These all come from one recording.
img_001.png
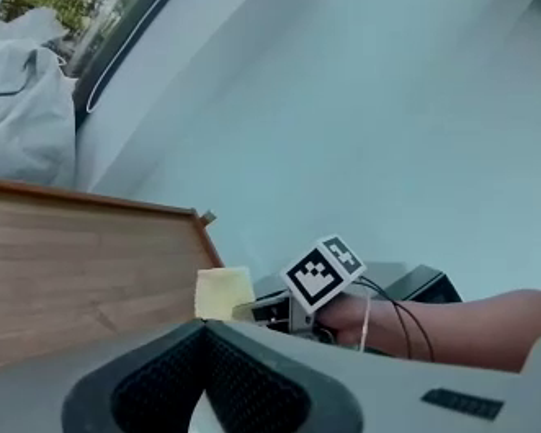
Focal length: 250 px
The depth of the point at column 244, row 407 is 0.08m.
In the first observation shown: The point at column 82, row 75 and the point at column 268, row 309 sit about 0.77m from each other.
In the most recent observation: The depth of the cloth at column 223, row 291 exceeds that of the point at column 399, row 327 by 0.09m.
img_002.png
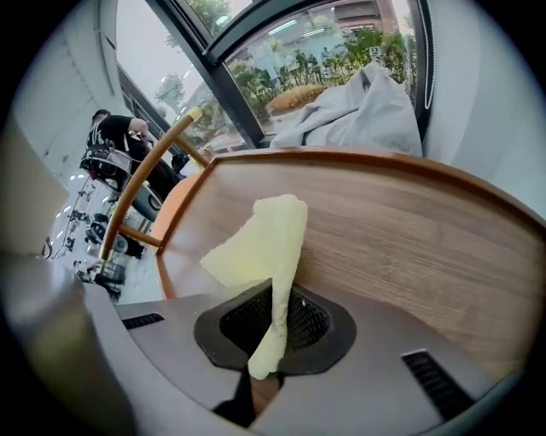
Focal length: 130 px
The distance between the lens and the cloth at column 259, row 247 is 0.12m.
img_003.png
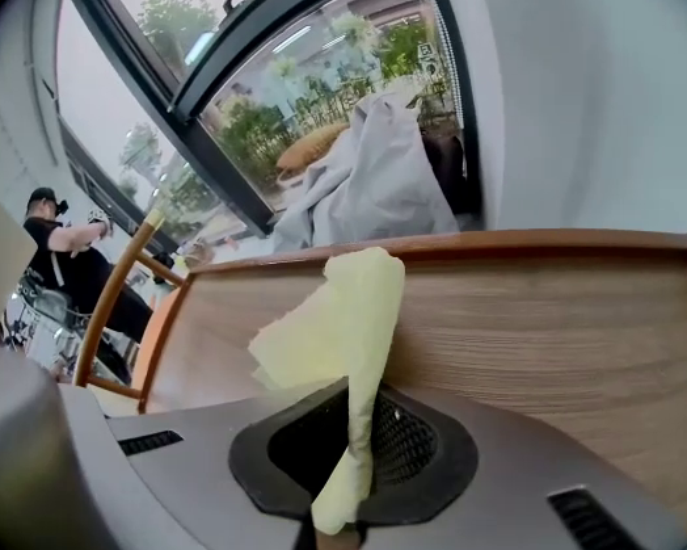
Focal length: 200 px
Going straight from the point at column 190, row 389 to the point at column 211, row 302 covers 0.12m.
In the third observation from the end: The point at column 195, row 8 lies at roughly 0.39m from the camera.
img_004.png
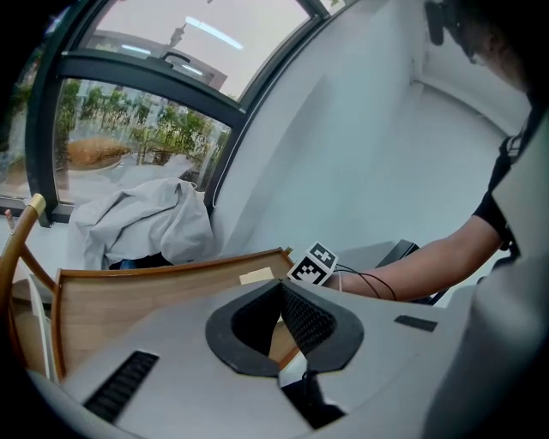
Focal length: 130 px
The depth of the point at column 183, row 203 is 0.39m.
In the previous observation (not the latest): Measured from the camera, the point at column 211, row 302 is 0.25m away.
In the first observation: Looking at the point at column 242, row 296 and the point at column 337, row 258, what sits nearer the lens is the point at column 337, row 258.
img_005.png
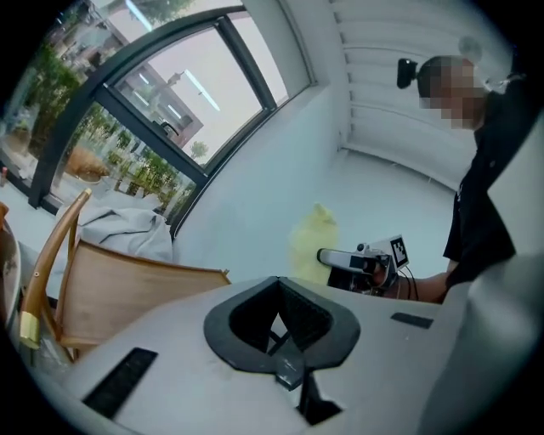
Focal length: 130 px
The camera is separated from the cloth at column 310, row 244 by 0.21m.
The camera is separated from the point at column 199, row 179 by 0.78m.
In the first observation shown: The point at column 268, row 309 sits 0.34m from the camera.
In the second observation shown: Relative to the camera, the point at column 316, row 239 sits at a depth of 0.11m.
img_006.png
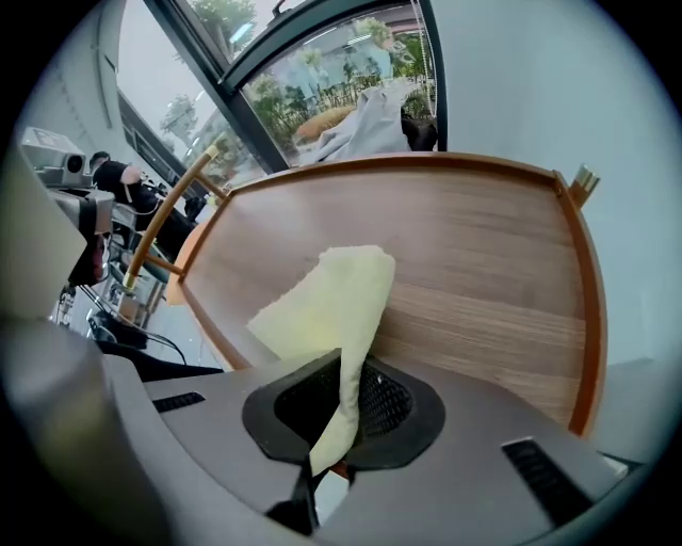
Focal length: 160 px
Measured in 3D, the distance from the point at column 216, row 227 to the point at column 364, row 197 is 0.37m.
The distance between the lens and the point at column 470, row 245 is 0.11m.
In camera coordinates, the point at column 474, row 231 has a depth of 0.11m.
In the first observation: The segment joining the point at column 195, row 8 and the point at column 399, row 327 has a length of 0.64m.
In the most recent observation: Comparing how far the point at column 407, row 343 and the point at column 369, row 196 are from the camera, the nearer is the point at column 407, row 343.
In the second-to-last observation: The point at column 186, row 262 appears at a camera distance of 0.65m.
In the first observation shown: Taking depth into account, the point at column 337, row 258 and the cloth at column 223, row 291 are 0.19m apart.
